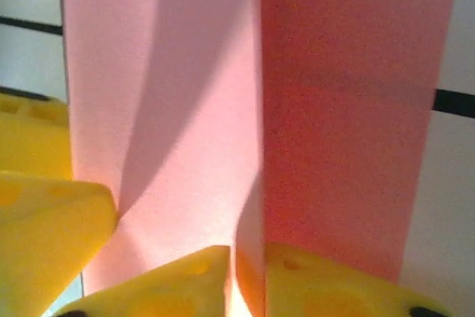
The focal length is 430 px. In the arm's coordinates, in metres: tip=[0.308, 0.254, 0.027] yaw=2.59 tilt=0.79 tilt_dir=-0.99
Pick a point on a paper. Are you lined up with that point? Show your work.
Paper: at (353, 17)
Going straight down, the gripper lands at: (247, 264)
Error right in the picture ≈ 0.017 m
Error up in the picture ≈ 0.053 m
Picture right, in the arm's axes = (cos(yaw), sin(yaw)) = (cos(2.59), sin(2.59)) = (-0.852, 0.524)
Picture up, in the arm's axes = (-sin(yaw), cos(yaw)) = (-0.524, -0.852)
Move = error right × picture right + error up × picture up = 0.017 × (-0.852, 0.524) + 0.053 × (-0.524, -0.852) = (-0.042, -0.036) m
Target = tip + move = (0.308, 0.254) + (-0.042, -0.036) = (0.266, 0.218) m
Length of the move = √((-0.042)² + (-0.036)²) = 0.055 m
Lined up (within 0.02 m)? 0.055 ≥ 0.02, so no
